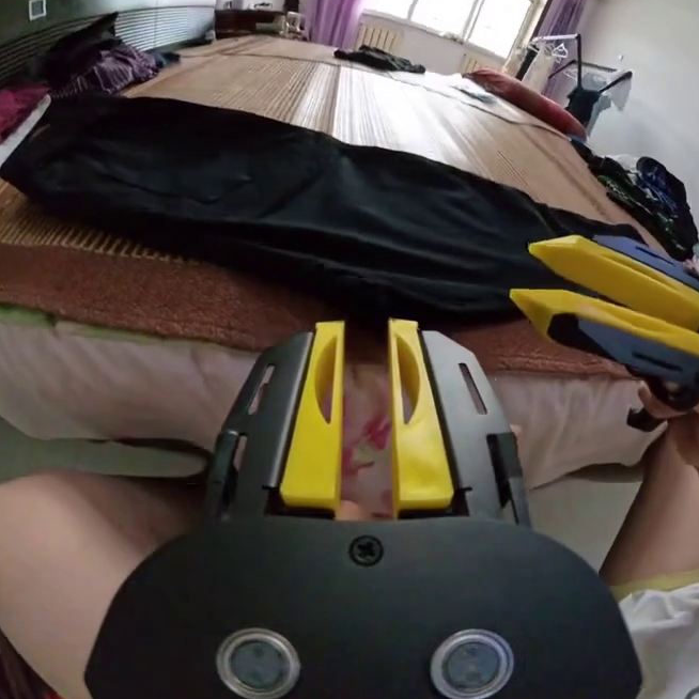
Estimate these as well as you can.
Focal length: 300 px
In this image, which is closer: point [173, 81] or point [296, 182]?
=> point [296, 182]
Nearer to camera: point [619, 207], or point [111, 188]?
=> point [111, 188]
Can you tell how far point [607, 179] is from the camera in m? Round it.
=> 1.04 m
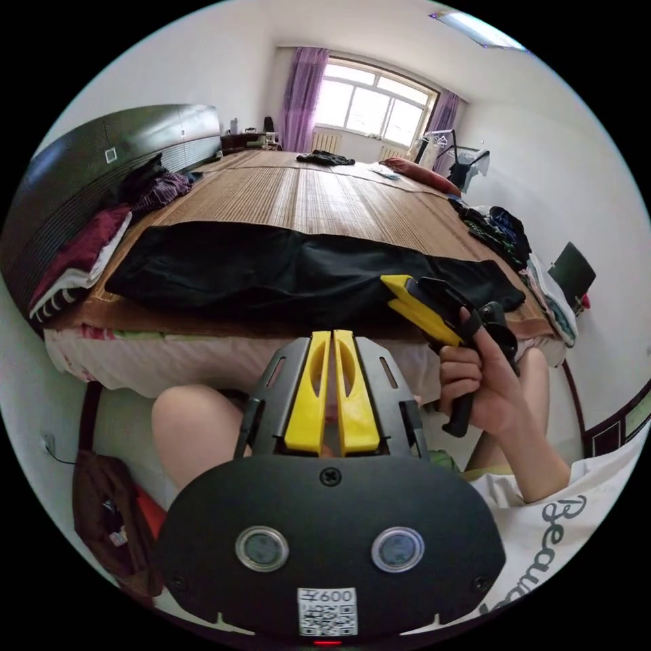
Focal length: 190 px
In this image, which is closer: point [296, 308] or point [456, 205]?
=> point [296, 308]
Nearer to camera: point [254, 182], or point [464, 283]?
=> point [464, 283]
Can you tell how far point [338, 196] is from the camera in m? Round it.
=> 1.01 m
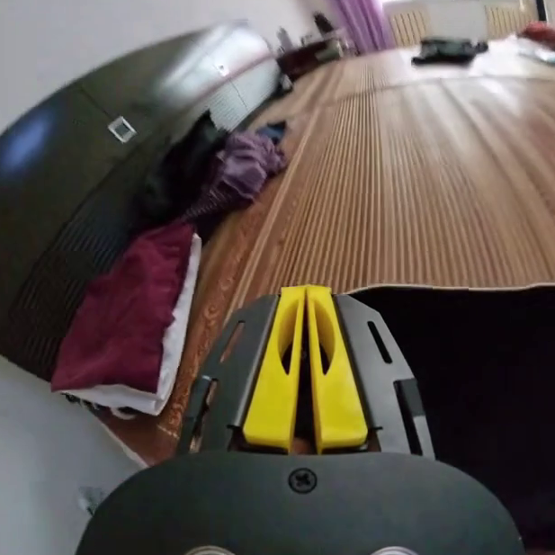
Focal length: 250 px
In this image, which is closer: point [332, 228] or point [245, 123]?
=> point [332, 228]
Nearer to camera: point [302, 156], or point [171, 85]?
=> point [302, 156]
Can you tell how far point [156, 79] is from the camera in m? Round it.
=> 1.26 m
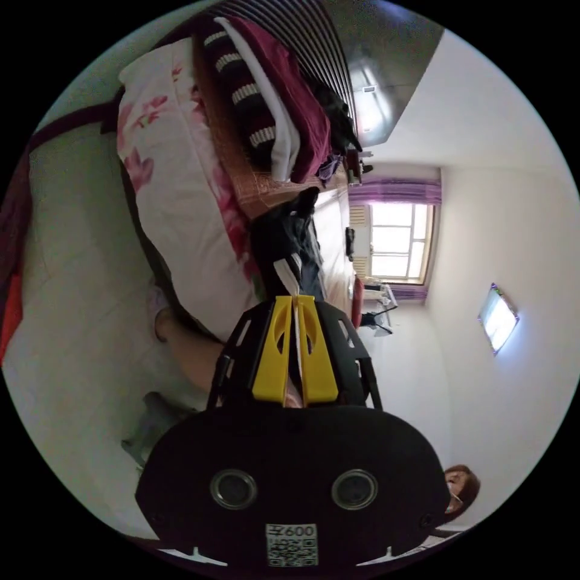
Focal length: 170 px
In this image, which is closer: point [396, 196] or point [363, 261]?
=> point [396, 196]
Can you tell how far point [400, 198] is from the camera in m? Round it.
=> 4.59 m
